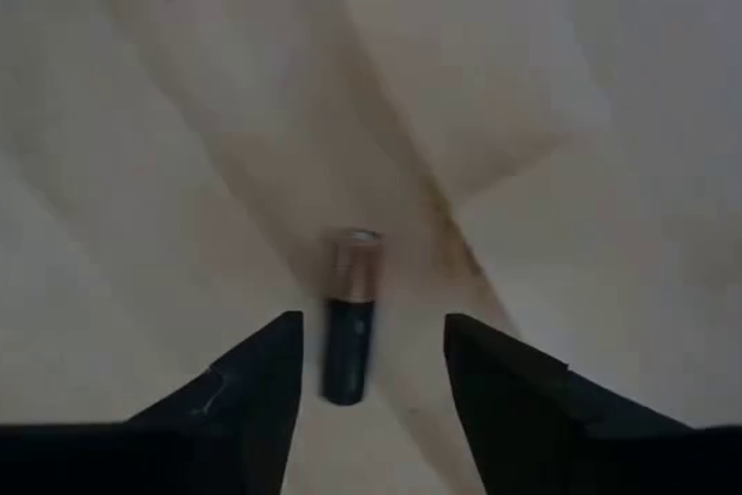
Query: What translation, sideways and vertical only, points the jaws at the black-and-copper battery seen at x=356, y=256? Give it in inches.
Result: 0.2 inches to the left; 0.4 inches up
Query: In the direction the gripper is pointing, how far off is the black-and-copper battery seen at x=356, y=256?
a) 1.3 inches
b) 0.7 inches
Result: b
